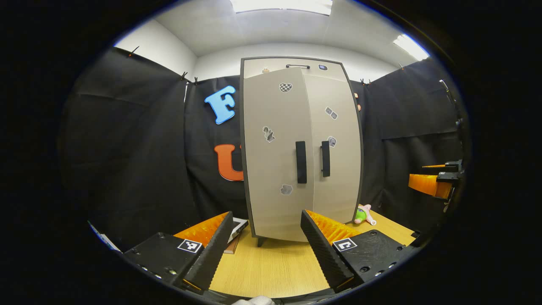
### From the shoe cabinet seen at (x=250, y=140), how far is the spot at pixel (x=261, y=105), in mm? Roughly is fine. Say it as you would aloud.
One hundred fifty-one millimetres.

### how far away is the shoe cabinet seen at (x=250, y=140) from the camera in this shot
In mm, please. Roughly is fine. Say it as you would aloud.
Four hundred eighty-two millimetres.

### How far off is the spot at pixel (x=341, y=144) from the spot at pixel (x=288, y=163), in mm? Roughly is fine. Say it as you would aloud.
Two hundred thirty-four millimetres.

### What distance separates the spot at pixel (x=321, y=232) from the camera, in mm? Roughly is fine. Say it as you would aloud.
Ninety-two millimetres.

### what is distance between the spot at pixel (x=263, y=255) and the spot at pixel (x=353, y=109)
In mm, please. Roughly is fine. Say it as you would aloud.
Eight hundred sixty-seven millimetres.

### Checking: how far is the spot at pixel (x=341, y=144) from my camera right now, in mm? Roughly is fine. Say it as you would aloud.
Four hundred seventy-nine millimetres.

### i need the depth for the spot at pixel (x=288, y=163)
In mm, please. Roughly is fine. Say it as you would aloud.
Four hundred forty-three millimetres.

### What is the true 3D distance from the spot at pixel (x=321, y=232) to the spot at pixel (x=239, y=227), in mm? Roughly is fine. Say it as you would aloud.
Seven hundred fifty-seven millimetres.

